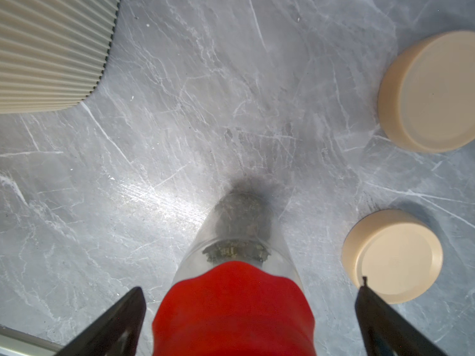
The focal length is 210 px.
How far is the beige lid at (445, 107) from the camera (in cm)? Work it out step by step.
Actual size ~ 8.1 cm
Endpoints: (428, 38), (456, 148)
Size in the image = sqrt((456 - 428)**2 + (148 - 38)**2) = 114 px
Depth = focal length * actual size / size in the image = 210 * 8.1 / 114 = 14.9 cm
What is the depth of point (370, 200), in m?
0.198
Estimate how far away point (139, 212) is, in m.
0.201
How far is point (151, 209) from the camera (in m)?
0.201
